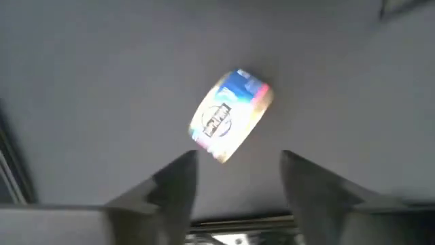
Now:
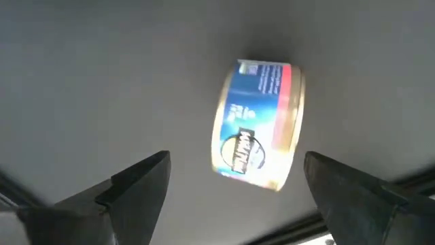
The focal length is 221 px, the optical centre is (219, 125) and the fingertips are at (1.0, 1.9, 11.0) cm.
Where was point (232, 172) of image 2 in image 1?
[201, 133]
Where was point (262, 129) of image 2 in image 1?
[237, 109]
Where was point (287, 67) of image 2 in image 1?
[266, 86]
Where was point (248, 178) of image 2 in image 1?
[210, 143]
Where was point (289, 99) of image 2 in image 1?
[258, 104]
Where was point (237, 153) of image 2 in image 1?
[213, 119]
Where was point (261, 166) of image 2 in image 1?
[223, 135]
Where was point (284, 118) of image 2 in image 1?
[250, 111]
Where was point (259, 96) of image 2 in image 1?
[242, 91]
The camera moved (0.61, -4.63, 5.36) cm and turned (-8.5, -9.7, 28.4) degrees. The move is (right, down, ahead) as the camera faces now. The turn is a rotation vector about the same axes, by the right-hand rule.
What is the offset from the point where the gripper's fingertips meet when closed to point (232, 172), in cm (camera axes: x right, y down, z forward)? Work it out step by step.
Match in image 1: (201, 133)
Lens distortion: small
Corrected for the turn = (201, 133) rotated by (8.5, 9.7, -28.4) degrees = (235, 100)
Disparity in y = 100 − 172 = -72 px
Pixels from centre = 100 − 125 = -25 px
Depth = (focal length × move down − pixels from centre × move ahead) / disparity = (221 × (-4.63) − (-25) × 5.36) / (-72) = (-1023.23 − (-134)) / (-72) = -889.23 / (-72) = 12.4 cm
Right of the camera = (x − centre x) × depth / focal length = (232 − 219) × 12.4 / 221 = 0.7 cm
Down from the camera = (y − centre y) × depth / focal length = (172 − 125) × 12.4 / 221 = 2.6 cm
From the fingertips = (right, down, depth) − fingertips = (0.7, 2.6, 12.4) − (1.0, 1.9, 11.0) = (-0.3, 0.7, 1.4) cm
If I closed now, would that point be between the fingertips? maybe
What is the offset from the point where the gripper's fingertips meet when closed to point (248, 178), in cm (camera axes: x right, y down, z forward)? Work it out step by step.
Match in image 1: (210, 143)
Lens distortion: small
Corrected for the turn = (210, 143) rotated by (8.5, 9.7, -28.4) degrees = (248, 104)
Disparity in y = 104 − 178 = -74 px
Pixels from centre = 104 − 125 = -21 px
Depth = (focal length × move down − pixels from centre × move ahead) / disparity = (221 × (-4.63) − (-21) × 5.36) / (-74) = (-1023.23 − (-112.56)) / (-74) = -910.67 / (-74) = 12.3 cm
Right of the camera = (x − centre x) × depth / focal length = (248 − 219) × 12.3 / 221 = 1.6 cm
Down from the camera = (y − centre y) × depth / focal length = (178 − 125) × 12.3 / 221 = 2.9 cm
From the fingertips = (right, down, depth) − fingertips = (1.6, 2.9, 12.3) − (1.0, 1.9, 11.0) = (0.6, 1.0, 1.3) cm
If I closed now, would that point be between the fingertips? maybe
